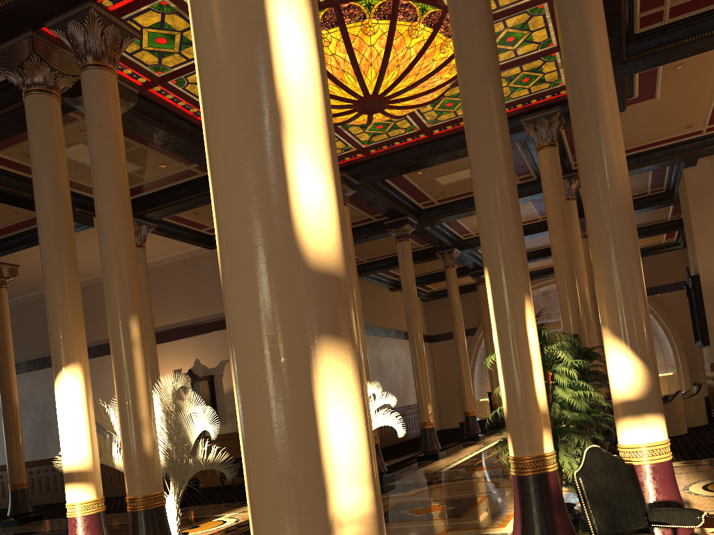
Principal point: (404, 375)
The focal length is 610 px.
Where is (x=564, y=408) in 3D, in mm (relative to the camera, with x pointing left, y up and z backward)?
(-1523, -315, -5763)

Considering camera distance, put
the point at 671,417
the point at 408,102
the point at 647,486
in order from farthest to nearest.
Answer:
the point at 671,417, the point at 408,102, the point at 647,486

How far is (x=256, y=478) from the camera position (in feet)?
4.94

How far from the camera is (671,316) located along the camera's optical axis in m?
24.4

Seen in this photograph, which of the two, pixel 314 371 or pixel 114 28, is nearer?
pixel 314 371

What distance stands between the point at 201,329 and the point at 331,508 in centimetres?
1551

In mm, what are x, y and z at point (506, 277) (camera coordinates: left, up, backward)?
(-780, 760, -4708)

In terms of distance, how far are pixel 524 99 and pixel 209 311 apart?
963 centimetres

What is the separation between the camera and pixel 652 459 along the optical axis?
14.2 ft

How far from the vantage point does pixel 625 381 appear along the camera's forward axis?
174 inches

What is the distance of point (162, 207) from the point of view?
11.8 meters

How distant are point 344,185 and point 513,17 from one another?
449cm

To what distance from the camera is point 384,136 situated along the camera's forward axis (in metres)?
10.7

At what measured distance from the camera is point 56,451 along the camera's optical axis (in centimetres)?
1788

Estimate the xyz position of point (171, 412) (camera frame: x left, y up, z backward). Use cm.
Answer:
(261, -42, -680)

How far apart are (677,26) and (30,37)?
812 centimetres

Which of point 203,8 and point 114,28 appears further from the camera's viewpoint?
point 114,28

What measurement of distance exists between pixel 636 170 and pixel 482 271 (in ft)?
29.1

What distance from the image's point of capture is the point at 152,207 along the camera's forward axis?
11.9 m

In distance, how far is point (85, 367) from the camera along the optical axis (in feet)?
21.4

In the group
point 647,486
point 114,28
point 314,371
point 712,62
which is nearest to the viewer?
point 314,371

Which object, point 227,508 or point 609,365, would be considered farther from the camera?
point 227,508

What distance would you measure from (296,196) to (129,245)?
5.46 metres
